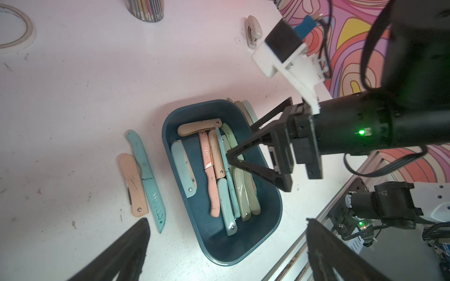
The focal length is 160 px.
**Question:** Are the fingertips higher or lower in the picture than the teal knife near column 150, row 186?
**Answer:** lower

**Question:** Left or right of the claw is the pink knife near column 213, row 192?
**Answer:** left

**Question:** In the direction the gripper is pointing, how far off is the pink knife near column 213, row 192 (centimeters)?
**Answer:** approx. 15.7 cm

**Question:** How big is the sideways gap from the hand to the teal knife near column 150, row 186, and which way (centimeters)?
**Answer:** 12.3 cm left

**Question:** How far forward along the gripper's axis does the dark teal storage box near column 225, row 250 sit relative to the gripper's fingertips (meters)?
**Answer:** approx. 0.082 m

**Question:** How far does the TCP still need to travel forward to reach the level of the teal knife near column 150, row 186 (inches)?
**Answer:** approx. 5.4 in

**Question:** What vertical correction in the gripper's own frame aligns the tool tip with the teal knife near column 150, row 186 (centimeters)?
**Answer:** 9.7 cm down

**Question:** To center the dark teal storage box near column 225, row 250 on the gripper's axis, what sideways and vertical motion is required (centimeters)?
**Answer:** 0.1 cm right; 16.7 cm down

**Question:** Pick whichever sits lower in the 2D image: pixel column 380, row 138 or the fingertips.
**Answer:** the fingertips

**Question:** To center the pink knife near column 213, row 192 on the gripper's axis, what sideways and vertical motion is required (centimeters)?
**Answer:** 2.2 cm left; 13.0 cm down

